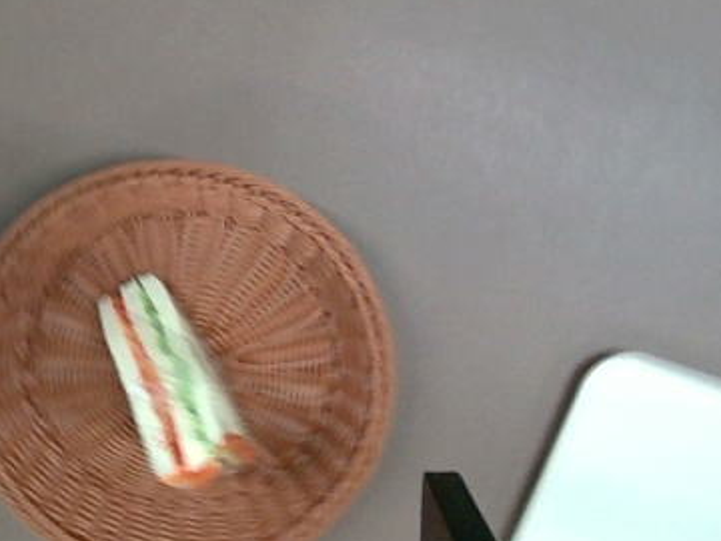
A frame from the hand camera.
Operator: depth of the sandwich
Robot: 18.7 inches
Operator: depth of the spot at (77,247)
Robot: 20.6 inches
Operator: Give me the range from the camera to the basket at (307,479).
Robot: 22.2 inches
